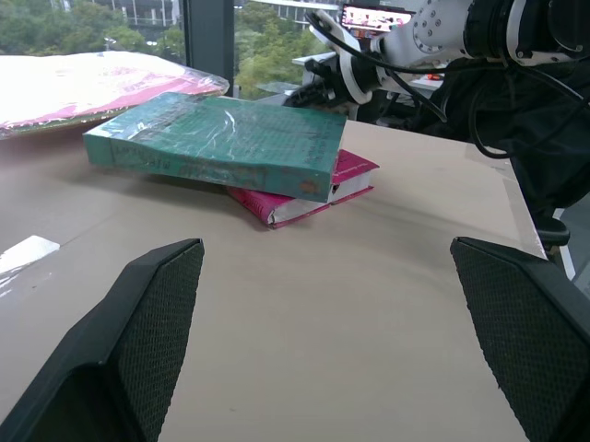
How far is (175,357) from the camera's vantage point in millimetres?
80

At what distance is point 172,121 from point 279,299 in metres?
0.265

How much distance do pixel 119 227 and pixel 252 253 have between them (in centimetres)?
12.0

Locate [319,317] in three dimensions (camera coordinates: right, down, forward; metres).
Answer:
(0.016, 0.064, 0.242)

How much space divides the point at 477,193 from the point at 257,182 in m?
0.282

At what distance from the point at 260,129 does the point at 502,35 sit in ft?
0.786

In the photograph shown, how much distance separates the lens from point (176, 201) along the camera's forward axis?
0.358 meters

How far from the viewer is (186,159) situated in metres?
0.344

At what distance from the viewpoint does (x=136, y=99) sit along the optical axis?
0.503 m

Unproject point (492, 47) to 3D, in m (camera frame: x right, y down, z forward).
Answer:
(0.166, -0.147, 0.299)

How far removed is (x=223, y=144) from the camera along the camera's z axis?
366 millimetres

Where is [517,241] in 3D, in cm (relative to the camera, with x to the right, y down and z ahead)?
(22.6, 2.0, 36.2)

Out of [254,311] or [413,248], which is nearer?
[254,311]

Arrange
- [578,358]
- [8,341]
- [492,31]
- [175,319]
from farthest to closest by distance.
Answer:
[492,31] > [8,341] > [175,319] > [578,358]

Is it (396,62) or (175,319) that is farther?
(396,62)

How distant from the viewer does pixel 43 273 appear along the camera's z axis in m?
0.256

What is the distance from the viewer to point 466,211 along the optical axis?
15.88 inches

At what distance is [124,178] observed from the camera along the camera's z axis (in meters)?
0.390

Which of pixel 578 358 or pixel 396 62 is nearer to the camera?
pixel 578 358

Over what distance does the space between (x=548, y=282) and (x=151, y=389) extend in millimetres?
78

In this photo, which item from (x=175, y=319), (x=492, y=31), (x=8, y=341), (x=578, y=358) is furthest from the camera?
(x=492, y=31)

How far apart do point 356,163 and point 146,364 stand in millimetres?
359

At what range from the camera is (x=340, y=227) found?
344 mm
